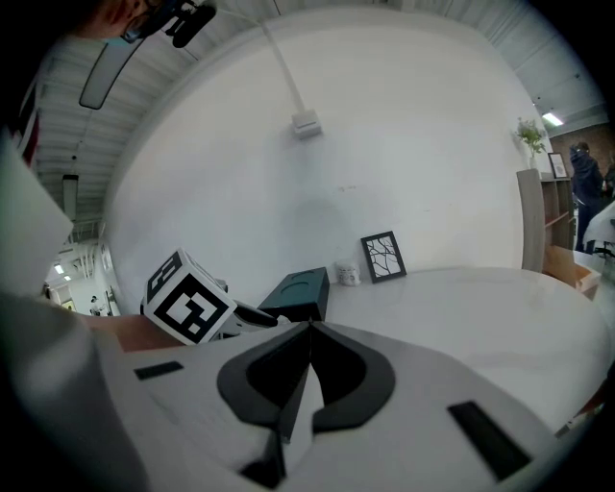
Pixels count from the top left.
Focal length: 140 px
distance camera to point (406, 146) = 39 cm
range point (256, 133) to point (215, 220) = 40 cm
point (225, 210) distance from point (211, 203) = 9 cm
